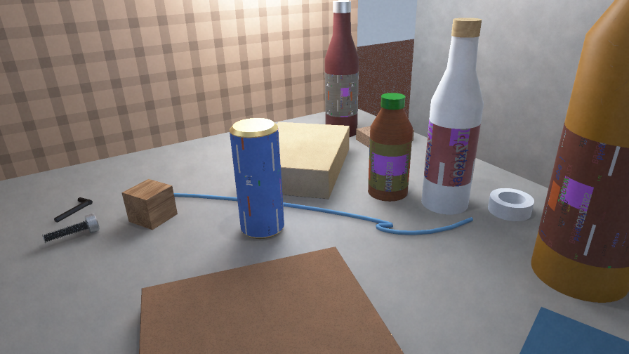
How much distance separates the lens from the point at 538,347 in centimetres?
35.7

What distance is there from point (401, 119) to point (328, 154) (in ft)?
0.411

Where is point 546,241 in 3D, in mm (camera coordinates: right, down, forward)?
(225, 62, 425)

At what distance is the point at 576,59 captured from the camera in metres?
0.722

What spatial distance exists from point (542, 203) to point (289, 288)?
1.217 ft

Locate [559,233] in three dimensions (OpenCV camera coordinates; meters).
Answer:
(0.228, 0.053, 0.407)

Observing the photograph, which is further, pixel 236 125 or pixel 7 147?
pixel 7 147

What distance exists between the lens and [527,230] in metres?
0.520

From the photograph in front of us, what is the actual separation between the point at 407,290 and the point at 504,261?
0.391 feet

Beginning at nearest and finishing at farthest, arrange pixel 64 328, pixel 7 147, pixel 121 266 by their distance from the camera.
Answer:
pixel 64 328 < pixel 121 266 < pixel 7 147

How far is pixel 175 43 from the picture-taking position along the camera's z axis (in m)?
0.733

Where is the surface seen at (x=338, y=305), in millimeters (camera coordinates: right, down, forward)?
(21, 113, 383)

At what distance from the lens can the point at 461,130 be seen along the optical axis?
0.505m

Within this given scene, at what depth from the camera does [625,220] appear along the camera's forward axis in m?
0.370

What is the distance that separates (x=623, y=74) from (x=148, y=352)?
421 millimetres

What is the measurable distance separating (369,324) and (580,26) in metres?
0.629

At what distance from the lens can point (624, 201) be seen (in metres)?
0.363

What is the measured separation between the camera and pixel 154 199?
1.742 ft

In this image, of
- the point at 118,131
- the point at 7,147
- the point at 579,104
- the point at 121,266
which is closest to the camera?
the point at 579,104

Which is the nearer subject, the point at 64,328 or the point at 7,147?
the point at 64,328

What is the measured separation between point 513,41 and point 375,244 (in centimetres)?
53.9

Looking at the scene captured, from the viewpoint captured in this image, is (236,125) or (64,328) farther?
(236,125)

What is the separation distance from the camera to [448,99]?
1.637 feet
